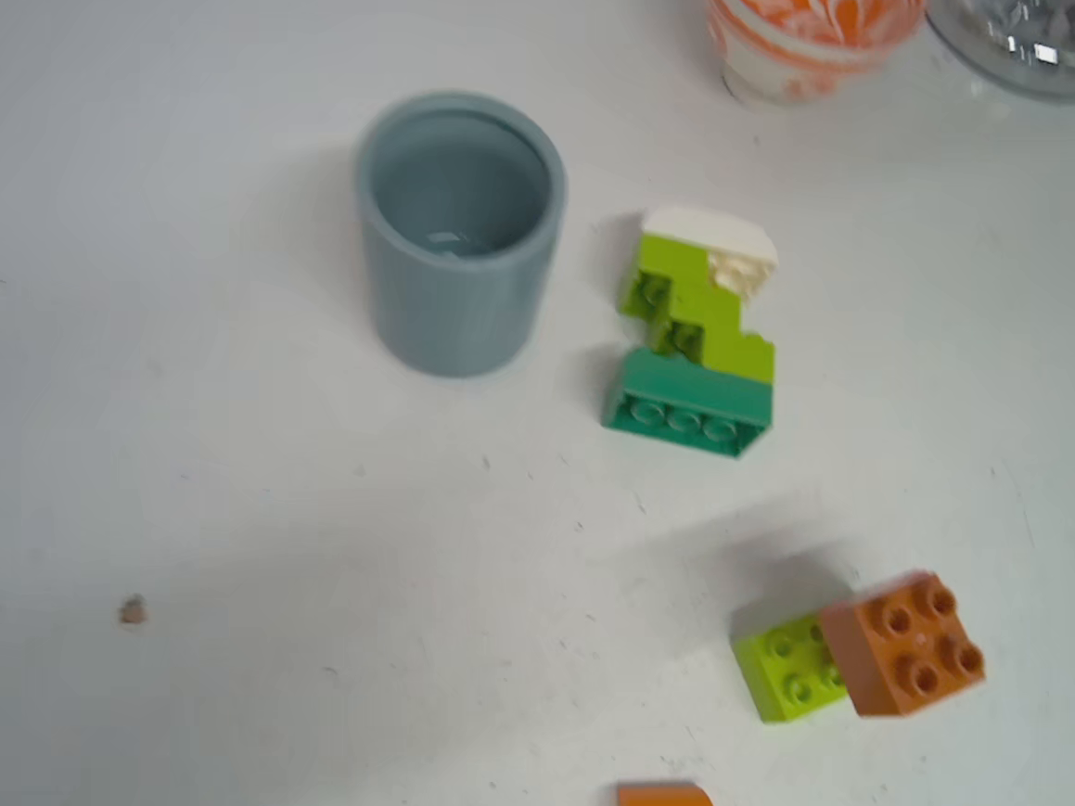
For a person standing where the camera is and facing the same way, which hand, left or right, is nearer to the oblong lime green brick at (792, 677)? Right
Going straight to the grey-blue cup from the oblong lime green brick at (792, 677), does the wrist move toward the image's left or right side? Left
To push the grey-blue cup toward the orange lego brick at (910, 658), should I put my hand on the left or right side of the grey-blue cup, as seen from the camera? Left
